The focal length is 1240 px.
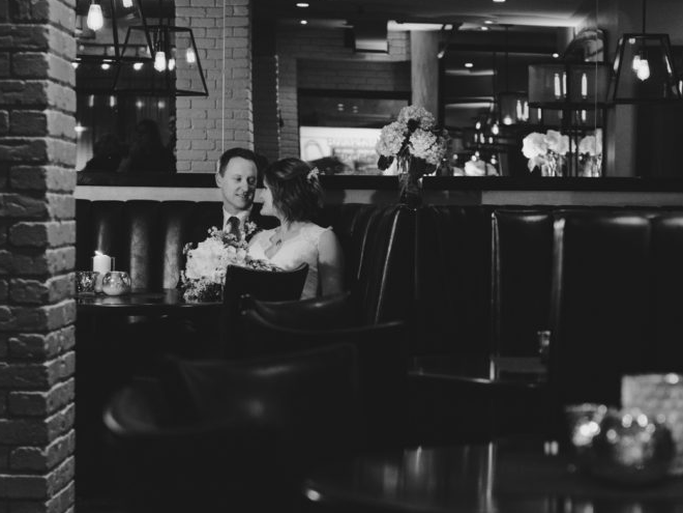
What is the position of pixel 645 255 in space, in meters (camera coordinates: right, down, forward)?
(0.69, 0.00, 2.79)

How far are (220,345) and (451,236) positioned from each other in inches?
60.4

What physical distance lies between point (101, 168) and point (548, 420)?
5.21 m

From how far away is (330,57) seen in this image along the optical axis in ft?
31.3

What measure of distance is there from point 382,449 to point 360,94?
21.3 ft

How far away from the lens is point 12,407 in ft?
10.9

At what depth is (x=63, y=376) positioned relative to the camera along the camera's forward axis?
137 inches

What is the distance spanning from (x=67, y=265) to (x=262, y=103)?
15.4 feet

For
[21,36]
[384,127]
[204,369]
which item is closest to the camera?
[204,369]

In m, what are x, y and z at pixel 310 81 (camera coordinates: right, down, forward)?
(-0.24, -1.40, 9.96)

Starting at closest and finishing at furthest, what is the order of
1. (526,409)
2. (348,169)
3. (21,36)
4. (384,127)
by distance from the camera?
(21,36) → (526,409) → (384,127) → (348,169)

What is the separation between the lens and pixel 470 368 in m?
3.49

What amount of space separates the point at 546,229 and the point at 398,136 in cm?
191

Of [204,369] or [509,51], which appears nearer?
[204,369]

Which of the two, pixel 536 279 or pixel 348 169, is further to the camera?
pixel 348 169

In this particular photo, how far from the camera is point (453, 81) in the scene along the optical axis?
8.82m

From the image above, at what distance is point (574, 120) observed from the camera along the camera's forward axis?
7.48 m

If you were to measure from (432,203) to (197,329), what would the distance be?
1.58m

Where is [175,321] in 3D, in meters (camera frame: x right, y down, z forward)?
(-0.76, 0.30, 5.75)

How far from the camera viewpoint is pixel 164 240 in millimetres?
6551

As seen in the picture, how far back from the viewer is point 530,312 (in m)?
4.45

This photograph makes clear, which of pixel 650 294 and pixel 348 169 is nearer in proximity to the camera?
pixel 650 294

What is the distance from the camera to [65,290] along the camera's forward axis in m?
3.50
